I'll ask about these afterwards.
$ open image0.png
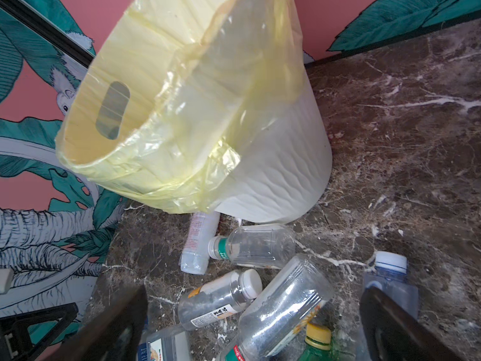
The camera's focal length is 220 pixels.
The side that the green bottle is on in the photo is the right.
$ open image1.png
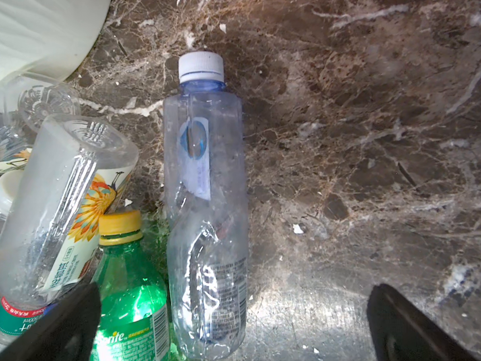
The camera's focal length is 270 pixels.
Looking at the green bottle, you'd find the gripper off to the right in this shot.
